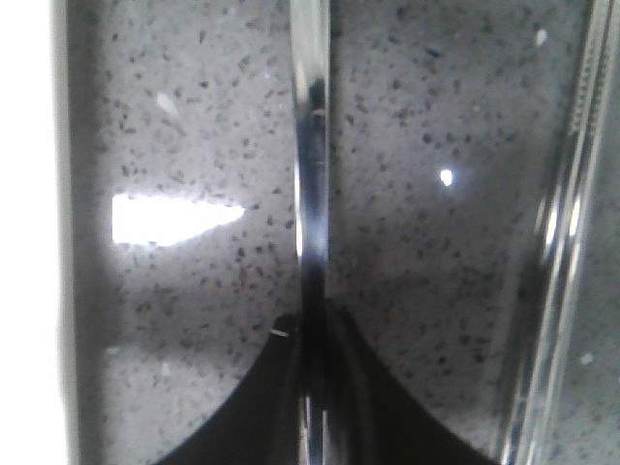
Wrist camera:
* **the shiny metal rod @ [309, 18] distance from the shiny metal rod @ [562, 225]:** 3.1 inches
